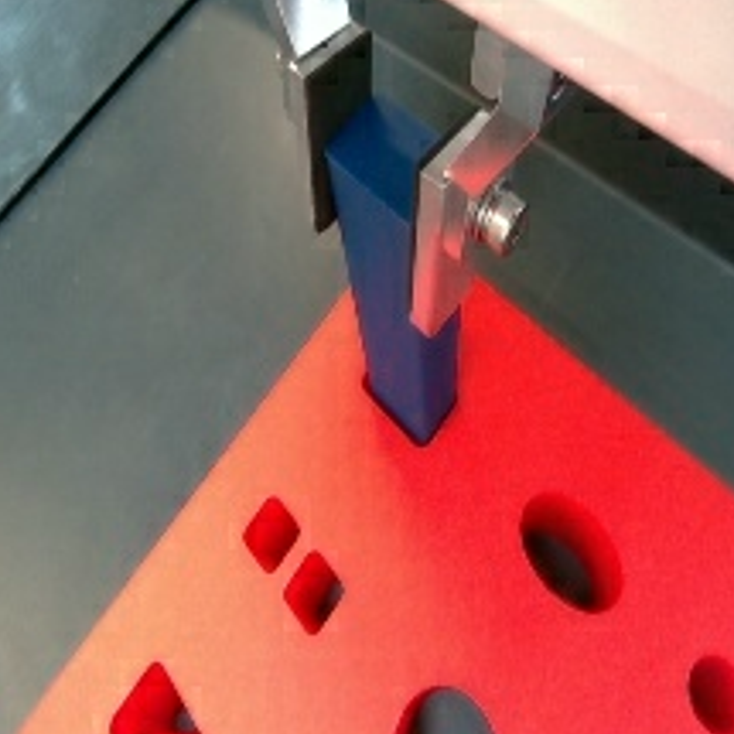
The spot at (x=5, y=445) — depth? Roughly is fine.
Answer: 12 inches.
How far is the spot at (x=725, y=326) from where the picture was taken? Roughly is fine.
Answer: 10 inches.
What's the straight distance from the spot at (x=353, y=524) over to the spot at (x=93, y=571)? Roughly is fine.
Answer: 6 inches.
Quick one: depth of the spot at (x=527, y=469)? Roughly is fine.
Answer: 8 inches.
